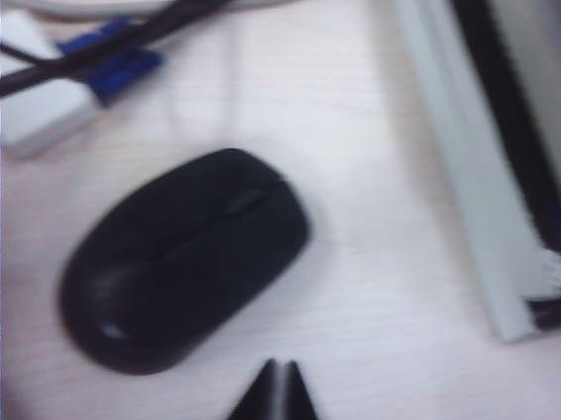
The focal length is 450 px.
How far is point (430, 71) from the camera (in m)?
0.225
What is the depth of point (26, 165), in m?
0.192
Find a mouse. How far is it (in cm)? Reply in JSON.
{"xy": [184, 256], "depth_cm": 15.9}
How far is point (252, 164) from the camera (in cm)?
18.8
